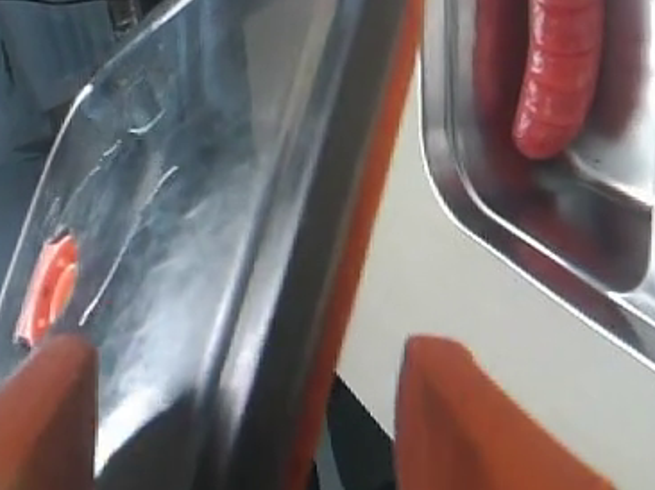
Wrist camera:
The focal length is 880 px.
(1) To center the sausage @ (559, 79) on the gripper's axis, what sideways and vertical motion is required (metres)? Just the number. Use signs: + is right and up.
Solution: (0.129, -0.023)
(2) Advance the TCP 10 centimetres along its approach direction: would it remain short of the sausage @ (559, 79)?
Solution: yes
